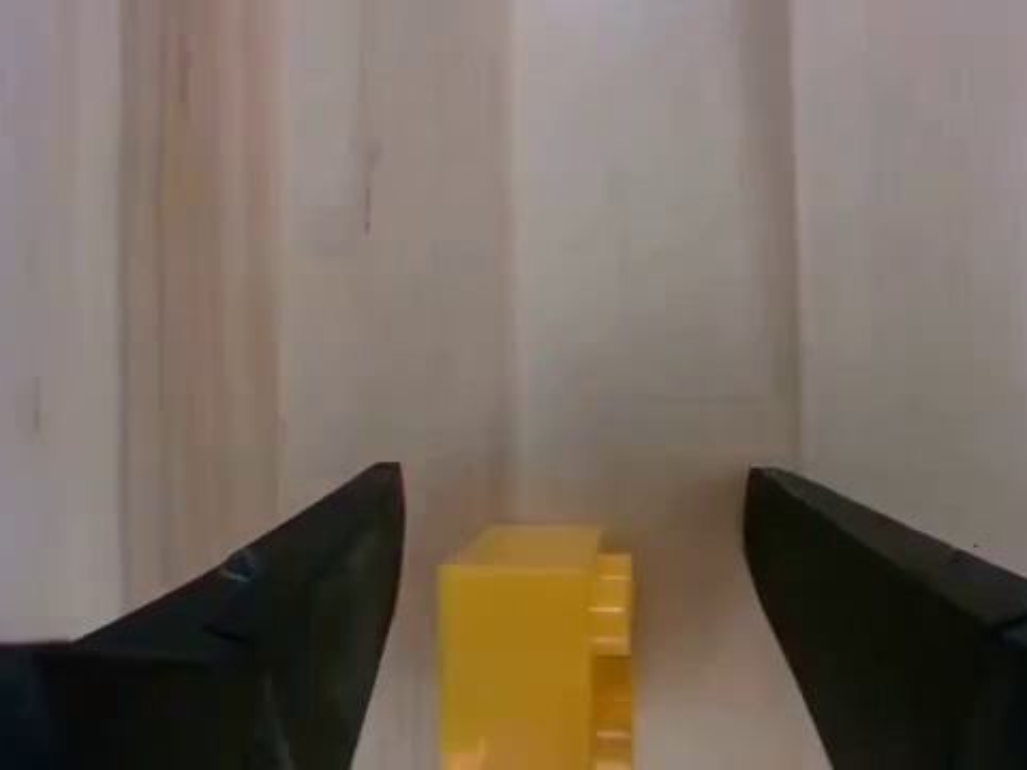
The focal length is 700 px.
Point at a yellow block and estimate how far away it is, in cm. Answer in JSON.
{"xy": [535, 591], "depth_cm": 7.7}
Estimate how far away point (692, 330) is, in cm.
10.5
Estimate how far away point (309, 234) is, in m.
0.117
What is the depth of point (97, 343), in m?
0.124
